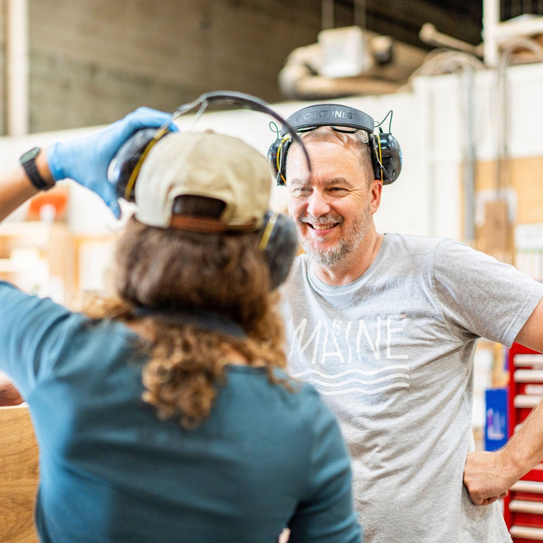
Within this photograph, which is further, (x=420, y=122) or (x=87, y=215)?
(x=87, y=215)

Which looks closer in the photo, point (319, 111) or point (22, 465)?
point (22, 465)

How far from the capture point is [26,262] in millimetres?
7423

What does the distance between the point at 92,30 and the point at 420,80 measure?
4.81 meters

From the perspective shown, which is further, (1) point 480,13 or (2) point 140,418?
(1) point 480,13

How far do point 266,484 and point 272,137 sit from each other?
573 cm

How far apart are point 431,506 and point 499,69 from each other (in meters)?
4.53

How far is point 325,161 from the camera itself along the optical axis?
169cm

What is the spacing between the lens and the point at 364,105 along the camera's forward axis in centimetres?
602

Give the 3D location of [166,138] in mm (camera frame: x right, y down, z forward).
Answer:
(-147, -186, 940)

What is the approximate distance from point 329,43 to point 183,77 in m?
3.31

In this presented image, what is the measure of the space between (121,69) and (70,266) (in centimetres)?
295

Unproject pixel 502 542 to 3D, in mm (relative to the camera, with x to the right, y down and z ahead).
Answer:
(555, 649, 1611)

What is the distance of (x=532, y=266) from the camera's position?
17.3 feet

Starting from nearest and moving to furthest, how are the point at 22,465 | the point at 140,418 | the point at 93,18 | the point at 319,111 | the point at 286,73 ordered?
the point at 140,418 → the point at 22,465 → the point at 319,111 → the point at 286,73 → the point at 93,18

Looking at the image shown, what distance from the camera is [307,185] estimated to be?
1.71 m

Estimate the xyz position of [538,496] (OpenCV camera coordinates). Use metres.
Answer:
(0.92, 0.77, 2.30)

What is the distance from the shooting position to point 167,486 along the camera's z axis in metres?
0.85

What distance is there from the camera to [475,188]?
17.8ft

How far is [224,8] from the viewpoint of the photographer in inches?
380

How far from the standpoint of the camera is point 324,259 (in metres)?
1.68

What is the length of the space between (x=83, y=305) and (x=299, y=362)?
78 centimetres

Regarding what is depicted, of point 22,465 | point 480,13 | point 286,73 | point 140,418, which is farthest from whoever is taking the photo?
point 480,13
